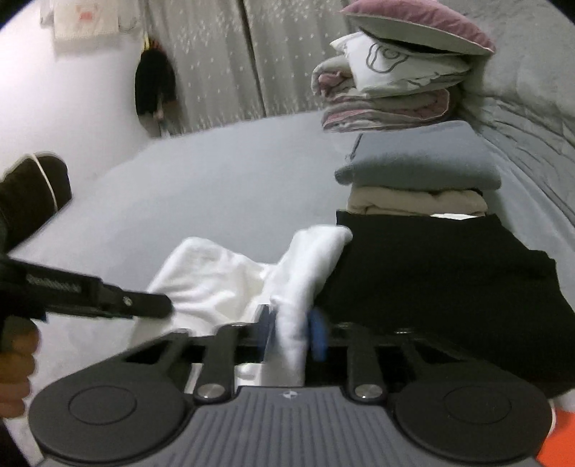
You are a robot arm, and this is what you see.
1. Is point column 366, row 364 out past 50 mm from the camera? Write 1 for yes and 0 for no.
1
2. Okay, point column 165, row 287 versus point column 208, row 356: which one's closer to the camera? Tell me briefly.
Point column 208, row 356 is in front.
3. I want to know how far point column 196, row 116 is from point column 366, row 364. Tell me briefly.
About 2983 mm.
